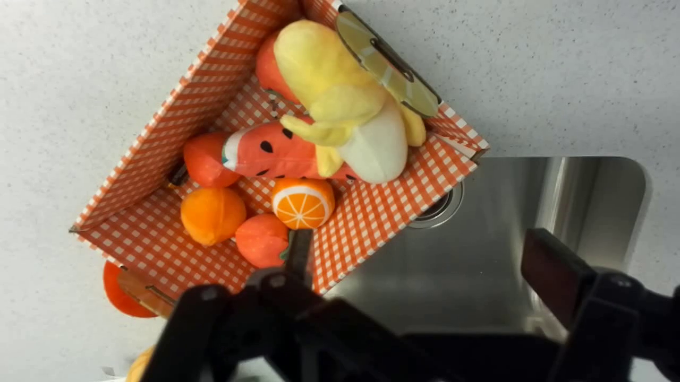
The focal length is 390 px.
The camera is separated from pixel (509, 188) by 375 mm.
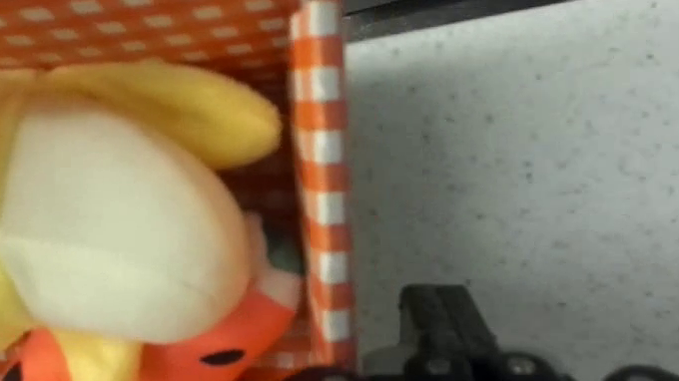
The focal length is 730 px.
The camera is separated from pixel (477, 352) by 135 mm.
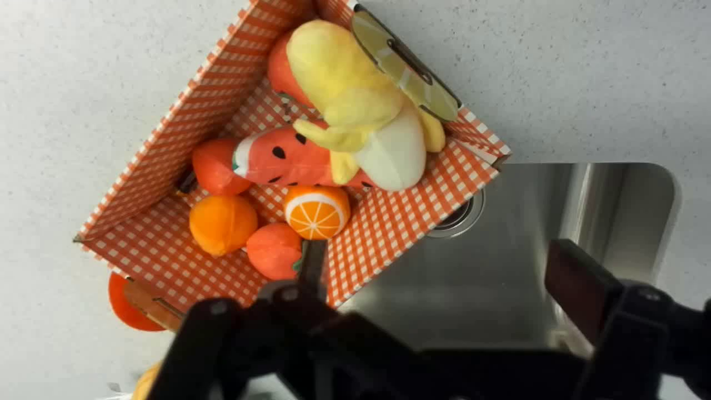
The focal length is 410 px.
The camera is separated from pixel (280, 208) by 384 mm.
